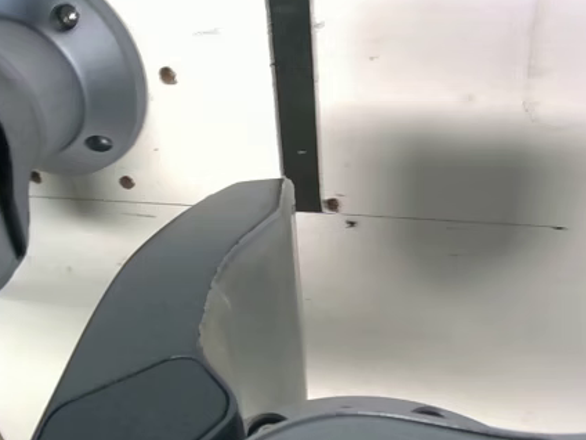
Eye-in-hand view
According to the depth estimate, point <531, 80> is 230 millimetres from the camera.
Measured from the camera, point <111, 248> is 329 millimetres away.
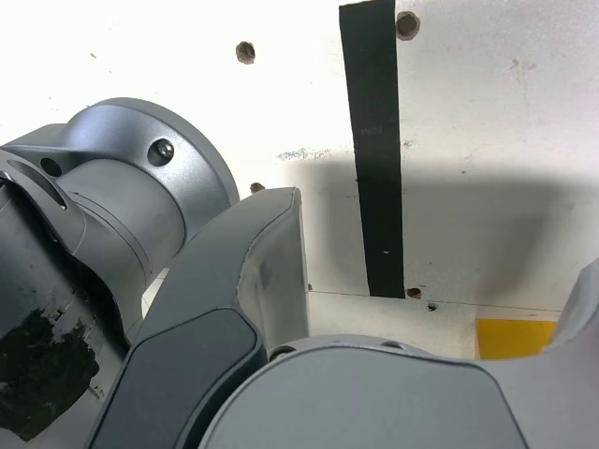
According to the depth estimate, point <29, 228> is 114 millimetres from the camera.
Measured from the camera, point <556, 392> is 53 millimetres away.
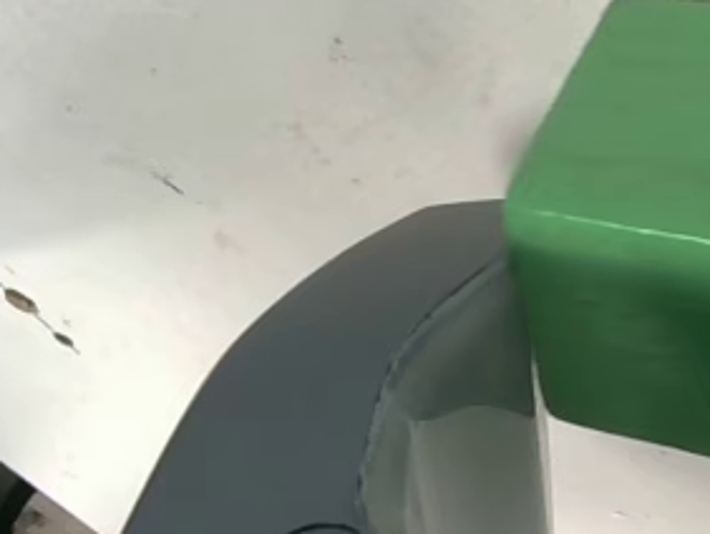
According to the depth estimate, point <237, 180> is 194 millimetres from the camera.
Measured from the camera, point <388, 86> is 154 millimetres away.
